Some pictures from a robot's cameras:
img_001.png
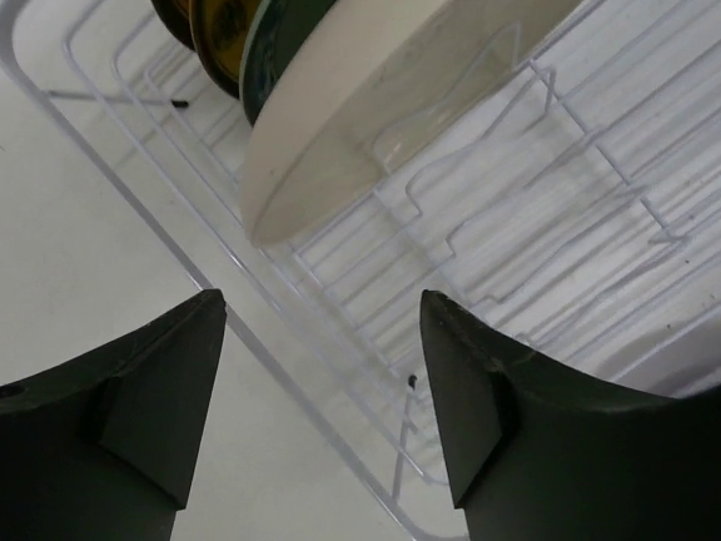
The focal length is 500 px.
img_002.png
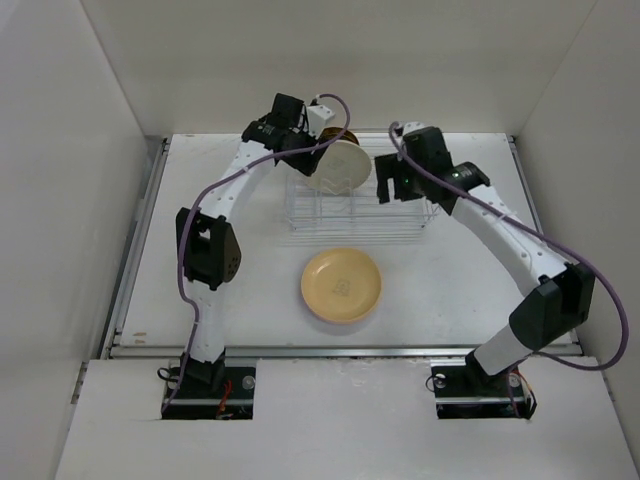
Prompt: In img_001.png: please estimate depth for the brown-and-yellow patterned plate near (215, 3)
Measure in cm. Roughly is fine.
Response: roughly 19 centimetres

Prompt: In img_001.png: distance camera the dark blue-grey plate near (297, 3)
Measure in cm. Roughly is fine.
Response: roughly 17 centimetres

